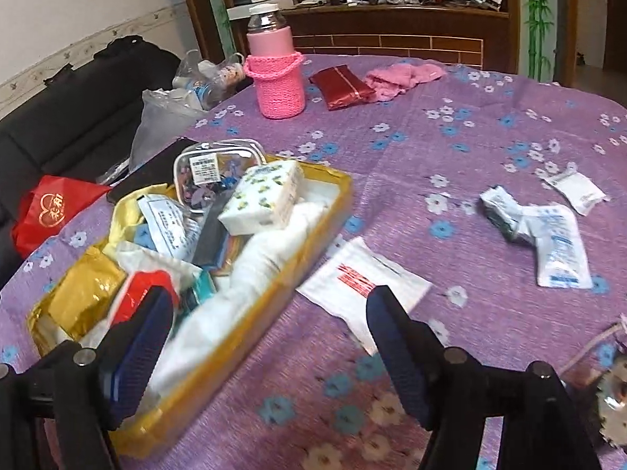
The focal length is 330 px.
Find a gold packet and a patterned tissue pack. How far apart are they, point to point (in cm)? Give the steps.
Gold packet: pixel (86, 296), depth ≈ 20.9 cm
Patterned tissue pack: pixel (264, 201), depth ≈ 25.3 cm
Difference across the image ≈ 15.1 cm
Depth difference = 25.3 - 20.9 = 4.4 cm
Straight-line distance = √(difference across the image² + depth difference²) = √(15.1² + 4.4²) = 15.7 cm
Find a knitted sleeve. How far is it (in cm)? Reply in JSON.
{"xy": [274, 79], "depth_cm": 47.5}
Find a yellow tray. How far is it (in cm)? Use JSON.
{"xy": [332, 216], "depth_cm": 27.0}
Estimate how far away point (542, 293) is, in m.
0.191
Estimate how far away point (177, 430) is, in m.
0.166
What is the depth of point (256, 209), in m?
0.252
